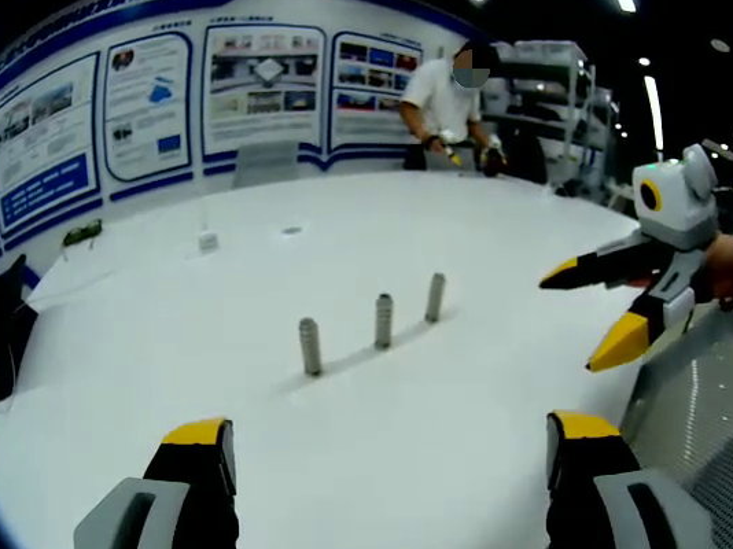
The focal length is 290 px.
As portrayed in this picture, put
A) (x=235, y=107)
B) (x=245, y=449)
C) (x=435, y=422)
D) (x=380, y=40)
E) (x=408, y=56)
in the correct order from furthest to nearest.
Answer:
(x=408, y=56)
(x=380, y=40)
(x=235, y=107)
(x=435, y=422)
(x=245, y=449)

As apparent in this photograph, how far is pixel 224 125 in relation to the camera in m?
1.742

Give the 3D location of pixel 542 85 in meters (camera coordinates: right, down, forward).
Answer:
(2.170, -2.432, 2.597)

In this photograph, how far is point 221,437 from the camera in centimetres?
8.2

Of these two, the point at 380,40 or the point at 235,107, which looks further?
the point at 380,40

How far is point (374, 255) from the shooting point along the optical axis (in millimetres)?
475

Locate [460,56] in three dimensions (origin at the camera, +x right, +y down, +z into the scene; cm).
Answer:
(49.2, -120.9, 121.1)

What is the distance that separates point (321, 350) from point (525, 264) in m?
0.392

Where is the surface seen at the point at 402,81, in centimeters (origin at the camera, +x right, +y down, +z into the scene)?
(31.6, -184.5, 232.1)

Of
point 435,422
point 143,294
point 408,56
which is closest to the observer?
point 435,422

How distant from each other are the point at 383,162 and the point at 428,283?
2.496 metres

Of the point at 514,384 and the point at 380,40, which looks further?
the point at 380,40

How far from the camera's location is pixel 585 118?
217.1 centimetres

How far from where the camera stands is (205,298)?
0.354 meters

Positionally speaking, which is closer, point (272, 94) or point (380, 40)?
point (272, 94)

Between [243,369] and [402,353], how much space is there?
15.7 centimetres

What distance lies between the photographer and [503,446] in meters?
0.178

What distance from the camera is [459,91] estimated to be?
133.9 centimetres

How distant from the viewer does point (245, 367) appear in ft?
0.830

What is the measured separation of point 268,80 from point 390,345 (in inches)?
88.61

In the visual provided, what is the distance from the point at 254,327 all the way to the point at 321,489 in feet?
0.652

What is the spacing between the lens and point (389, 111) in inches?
95.11

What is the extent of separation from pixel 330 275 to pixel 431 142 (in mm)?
1219
